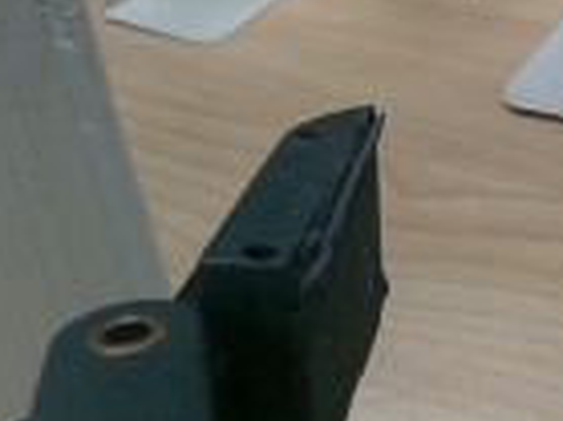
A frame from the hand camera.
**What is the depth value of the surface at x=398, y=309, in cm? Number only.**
21.4

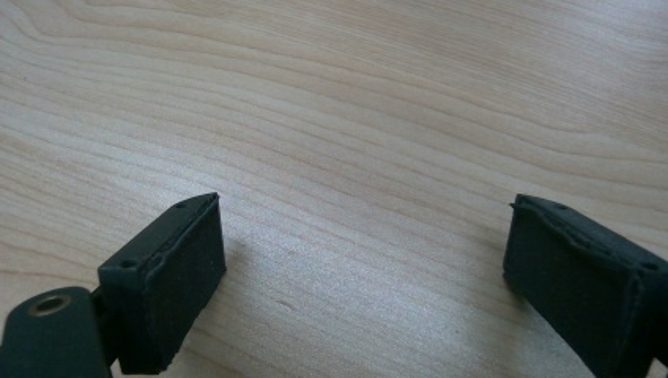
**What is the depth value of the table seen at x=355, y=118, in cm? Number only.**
12.6

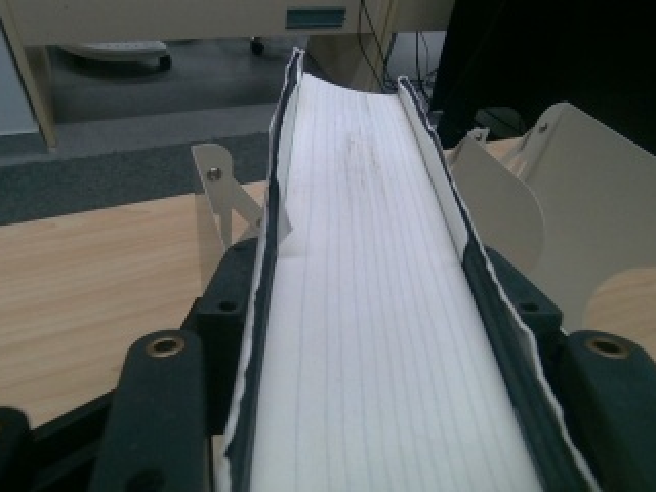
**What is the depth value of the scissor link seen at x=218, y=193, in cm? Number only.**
26.7

